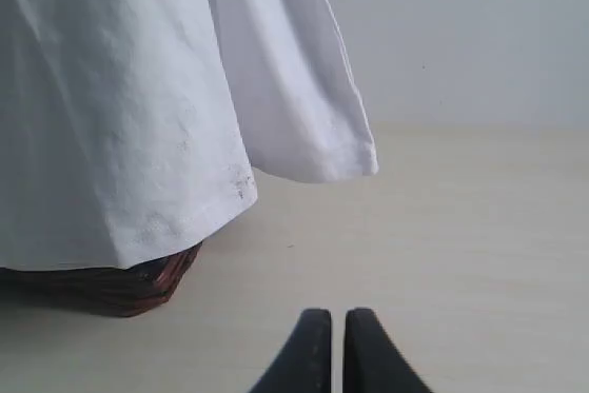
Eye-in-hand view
- Can you see if the wicker basket seen at x=109, y=291 is left of the fingertips? True or false?
= True
- From the fingertips, how far forward (along the gripper axis) is the wicker basket seen at x=109, y=291, in millimetres? Leave out the unit.
= 226
